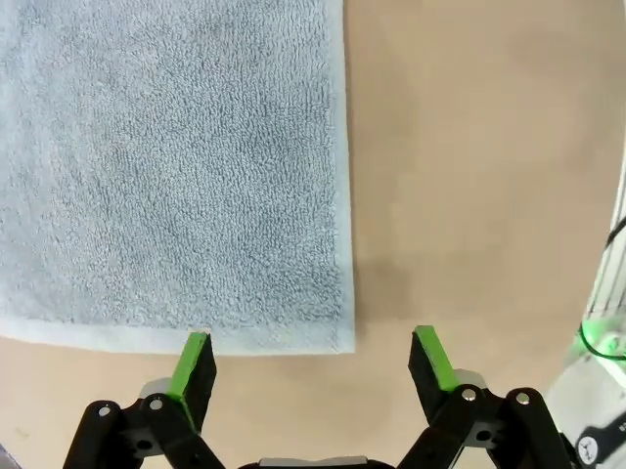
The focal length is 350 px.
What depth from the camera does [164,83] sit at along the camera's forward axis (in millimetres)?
128

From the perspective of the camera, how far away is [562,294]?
0.542 feet

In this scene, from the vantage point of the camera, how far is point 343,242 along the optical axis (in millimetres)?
155

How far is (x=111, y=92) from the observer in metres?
0.128

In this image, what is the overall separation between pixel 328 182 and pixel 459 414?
0.328 feet

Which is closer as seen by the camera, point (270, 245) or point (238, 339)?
point (270, 245)

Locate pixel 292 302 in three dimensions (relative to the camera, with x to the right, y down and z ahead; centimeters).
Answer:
(-0.9, 2.9, 16.7)

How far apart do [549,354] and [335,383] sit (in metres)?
0.139

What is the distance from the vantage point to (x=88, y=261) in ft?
0.528

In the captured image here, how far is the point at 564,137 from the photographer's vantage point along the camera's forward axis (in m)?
0.132

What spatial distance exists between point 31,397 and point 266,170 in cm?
29.0

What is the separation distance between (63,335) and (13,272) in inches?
2.08

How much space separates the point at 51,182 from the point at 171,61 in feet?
0.292

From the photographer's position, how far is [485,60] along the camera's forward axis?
0.399 ft

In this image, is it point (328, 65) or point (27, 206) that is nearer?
point (328, 65)

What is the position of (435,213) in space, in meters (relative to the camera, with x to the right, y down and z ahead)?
(0.054, -0.012, 0.149)

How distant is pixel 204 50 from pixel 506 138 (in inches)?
5.17

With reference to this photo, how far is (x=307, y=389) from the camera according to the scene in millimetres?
191

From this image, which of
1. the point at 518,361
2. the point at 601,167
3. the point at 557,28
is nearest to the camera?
the point at 557,28

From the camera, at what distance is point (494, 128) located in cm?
13.3

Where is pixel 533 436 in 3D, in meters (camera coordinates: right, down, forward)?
(0.059, 0.052, 0.072)

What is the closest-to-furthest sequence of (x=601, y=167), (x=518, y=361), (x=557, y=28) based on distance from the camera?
(x=557, y=28)
(x=601, y=167)
(x=518, y=361)
